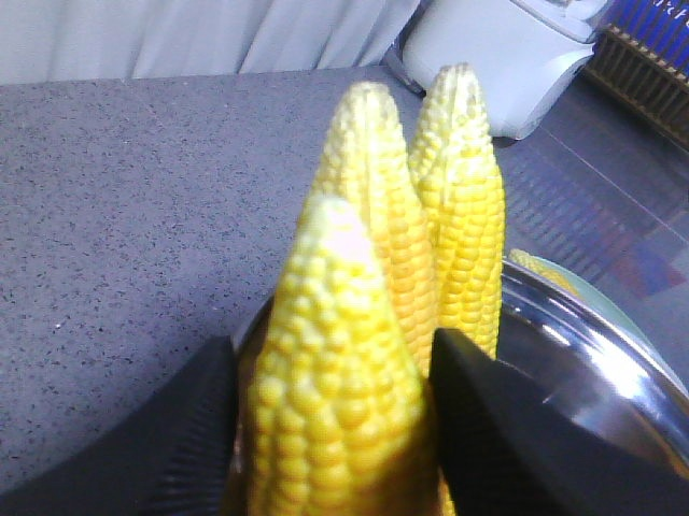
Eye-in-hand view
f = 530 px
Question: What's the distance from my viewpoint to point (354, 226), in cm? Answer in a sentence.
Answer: The distance between the lens and point (354, 226) is 10 cm.

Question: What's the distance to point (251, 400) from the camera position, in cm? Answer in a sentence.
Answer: Seen from the camera, point (251, 400) lies at a depth of 10 cm.

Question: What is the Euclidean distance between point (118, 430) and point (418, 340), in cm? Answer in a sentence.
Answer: The real-world distance between point (118, 430) and point (418, 340) is approximately 9 cm.

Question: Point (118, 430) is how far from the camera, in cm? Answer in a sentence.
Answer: The camera is separated from point (118, 430) by 8 cm.

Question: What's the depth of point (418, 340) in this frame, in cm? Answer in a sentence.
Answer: Point (418, 340) sits 15 cm from the camera.

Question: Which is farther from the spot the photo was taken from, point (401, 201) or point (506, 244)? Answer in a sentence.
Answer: Of point (401, 201) and point (506, 244), the camera is farther from point (506, 244).

